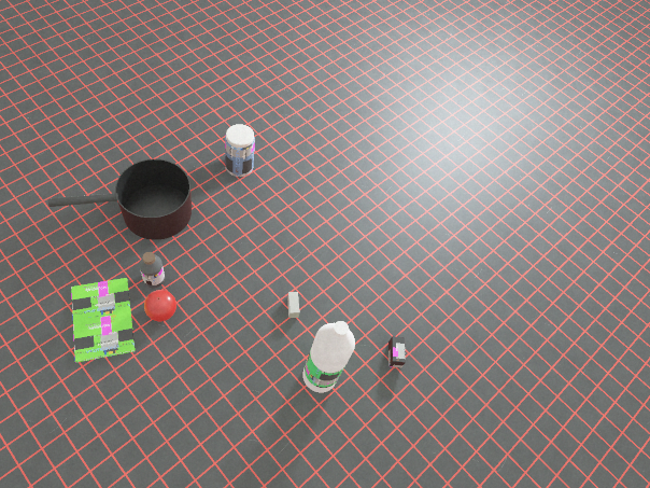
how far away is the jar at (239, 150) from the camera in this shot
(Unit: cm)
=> ~157 cm
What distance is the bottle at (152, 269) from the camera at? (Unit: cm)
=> ~137 cm
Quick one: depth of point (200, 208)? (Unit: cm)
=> ~160 cm
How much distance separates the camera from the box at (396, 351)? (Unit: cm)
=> ~141 cm
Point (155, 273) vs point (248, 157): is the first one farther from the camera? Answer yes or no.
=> no
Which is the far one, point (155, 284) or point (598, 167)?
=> point (598, 167)
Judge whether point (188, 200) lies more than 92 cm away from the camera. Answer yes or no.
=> yes
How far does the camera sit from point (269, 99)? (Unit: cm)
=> ~187 cm
